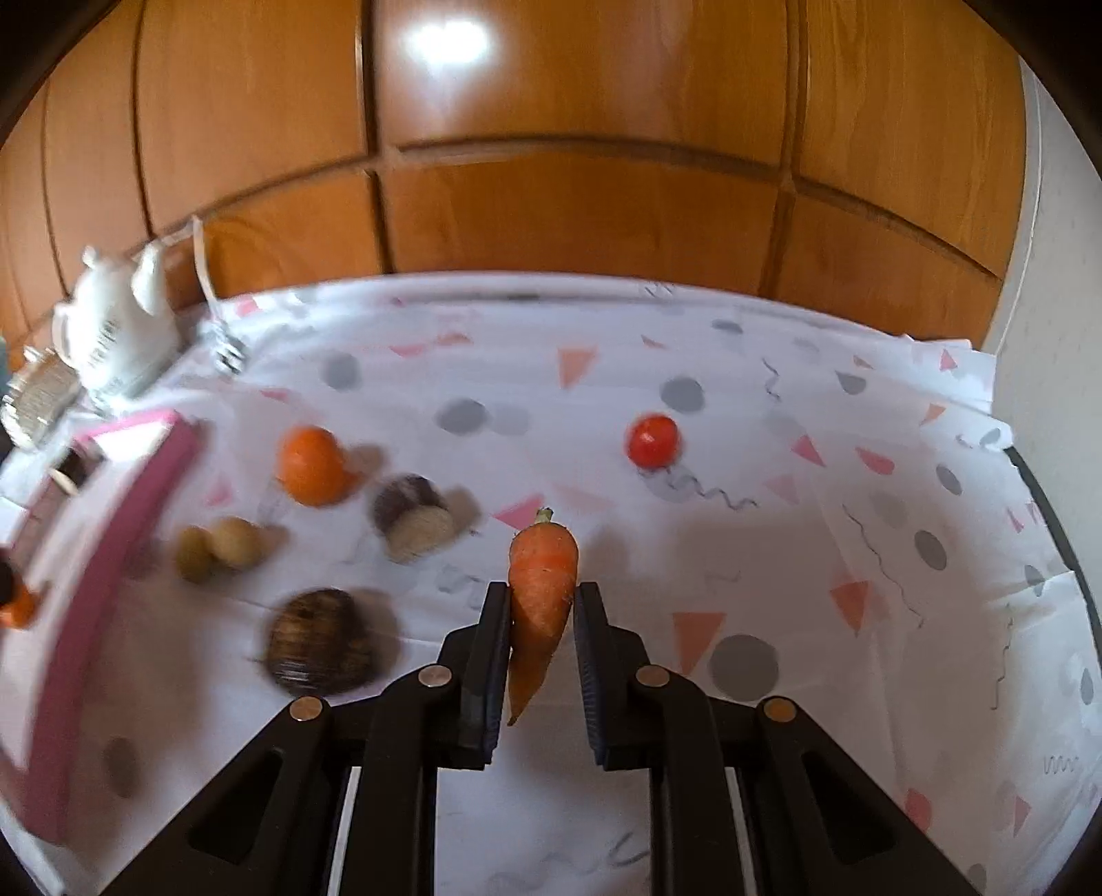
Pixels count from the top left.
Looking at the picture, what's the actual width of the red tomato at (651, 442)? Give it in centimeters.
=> 2.9 cm
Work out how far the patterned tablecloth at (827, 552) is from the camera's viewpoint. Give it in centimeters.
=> 18.3 cm
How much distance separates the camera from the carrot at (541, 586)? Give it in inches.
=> 4.5 in
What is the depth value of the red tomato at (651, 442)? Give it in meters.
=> 0.215 m
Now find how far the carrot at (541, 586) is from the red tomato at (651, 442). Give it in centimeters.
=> 12.5 cm
